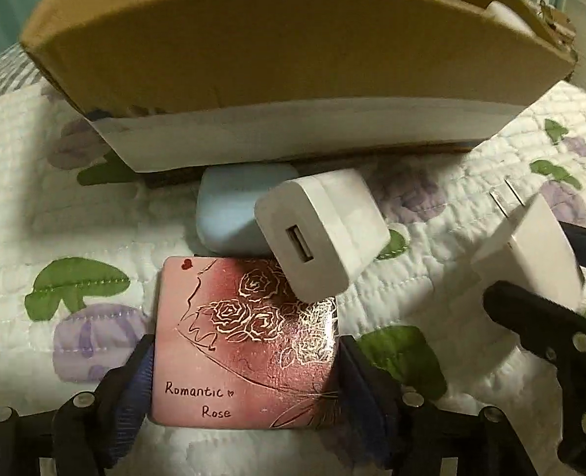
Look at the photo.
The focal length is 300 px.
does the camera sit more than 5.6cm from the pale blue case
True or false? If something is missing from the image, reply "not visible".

True.

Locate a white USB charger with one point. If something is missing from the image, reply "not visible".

[321, 234]

